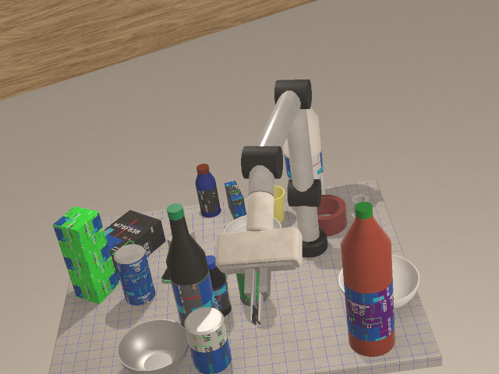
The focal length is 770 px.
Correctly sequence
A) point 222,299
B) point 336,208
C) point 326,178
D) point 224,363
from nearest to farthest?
point 224,363 < point 222,299 < point 336,208 < point 326,178

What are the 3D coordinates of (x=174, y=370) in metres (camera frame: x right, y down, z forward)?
(-0.141, 0.344, 1.445)

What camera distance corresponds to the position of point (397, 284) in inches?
62.54

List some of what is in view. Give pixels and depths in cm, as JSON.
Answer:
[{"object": "can", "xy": [135, 274], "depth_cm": 160.0}, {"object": "bowl", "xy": [153, 347], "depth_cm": 152.4}]

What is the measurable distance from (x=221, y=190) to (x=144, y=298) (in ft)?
6.531

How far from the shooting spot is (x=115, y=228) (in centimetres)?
179.6

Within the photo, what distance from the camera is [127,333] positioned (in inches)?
59.10

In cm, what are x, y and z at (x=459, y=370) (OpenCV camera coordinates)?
(68.3, 59.7, 250.5)

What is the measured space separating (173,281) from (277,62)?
11.366ft

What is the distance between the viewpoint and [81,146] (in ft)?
13.686

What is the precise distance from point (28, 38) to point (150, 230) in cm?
334.4

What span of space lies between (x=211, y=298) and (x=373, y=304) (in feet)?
1.051

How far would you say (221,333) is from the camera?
1.412 metres

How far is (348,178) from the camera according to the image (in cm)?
355.6

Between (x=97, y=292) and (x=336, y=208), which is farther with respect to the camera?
(x=336, y=208)

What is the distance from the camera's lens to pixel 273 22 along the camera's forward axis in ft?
17.622

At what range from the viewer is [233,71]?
4.753 metres

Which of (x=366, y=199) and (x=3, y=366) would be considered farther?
(x=3, y=366)
